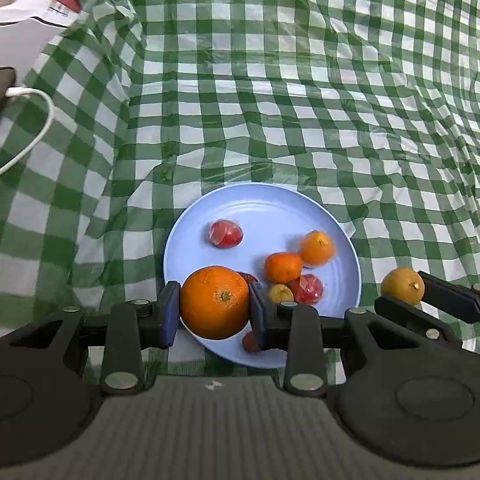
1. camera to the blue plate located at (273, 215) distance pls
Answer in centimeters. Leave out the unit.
34.9
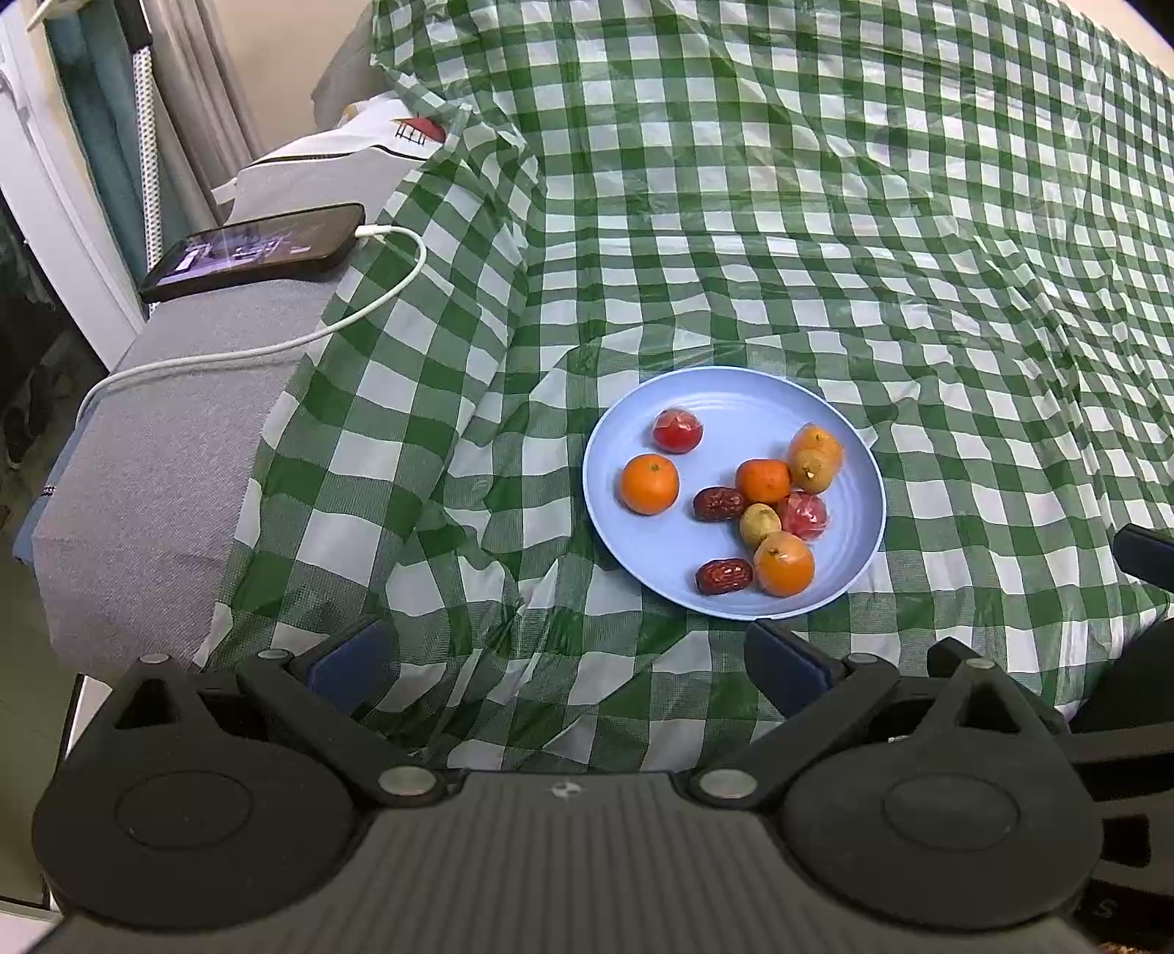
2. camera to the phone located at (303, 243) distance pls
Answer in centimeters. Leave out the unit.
28.8
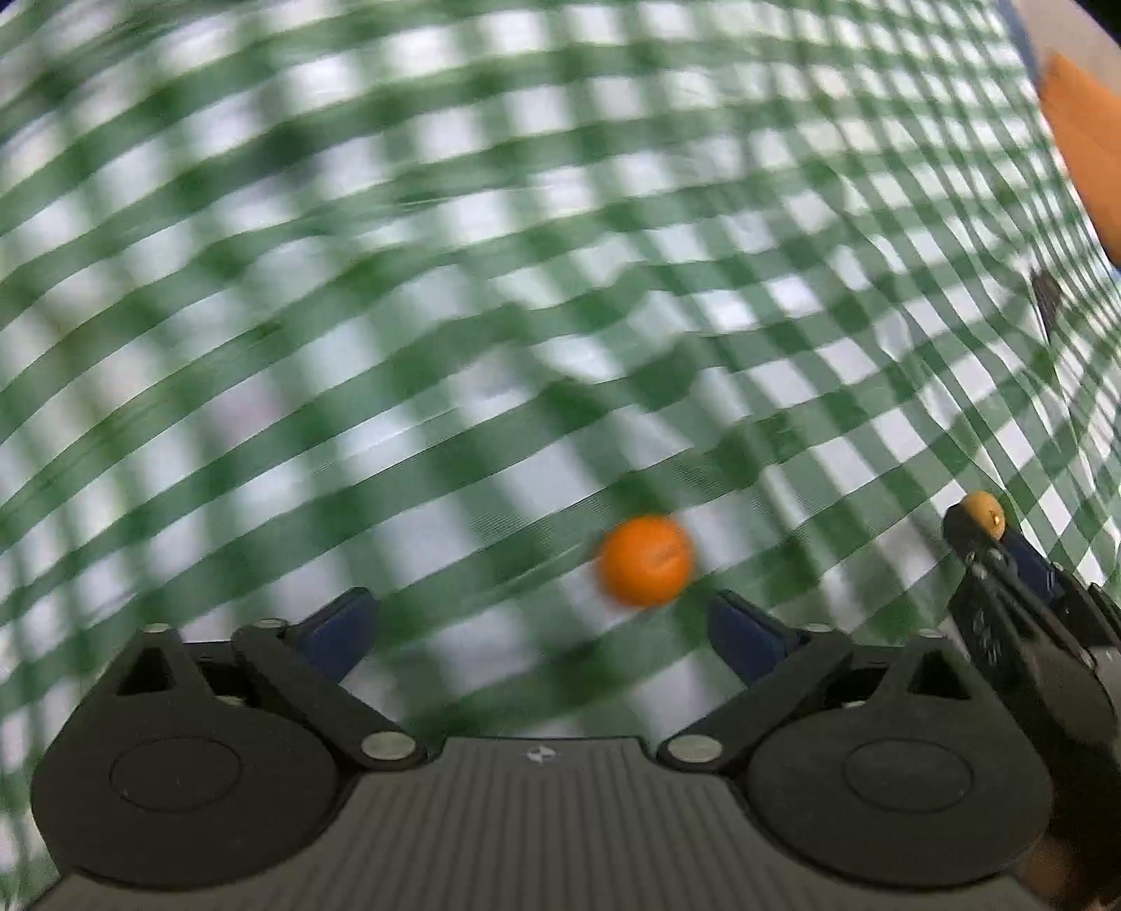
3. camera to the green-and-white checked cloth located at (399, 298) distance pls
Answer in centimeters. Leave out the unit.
25.7
